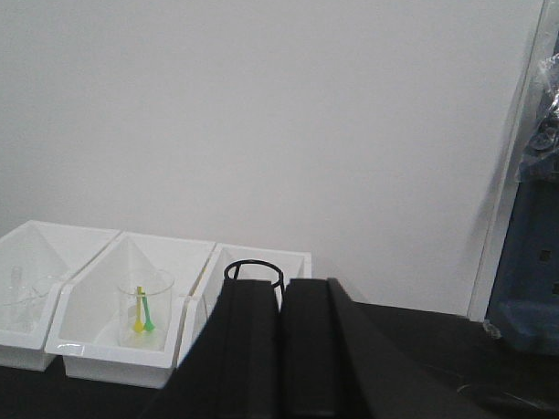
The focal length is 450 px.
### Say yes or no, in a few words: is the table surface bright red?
No, it is black.

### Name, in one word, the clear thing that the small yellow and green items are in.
Cup

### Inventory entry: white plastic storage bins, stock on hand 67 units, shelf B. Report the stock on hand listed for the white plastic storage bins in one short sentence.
The stock on hand is 67 units.

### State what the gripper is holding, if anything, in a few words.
Nothing visible

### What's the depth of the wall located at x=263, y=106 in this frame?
0.714 m

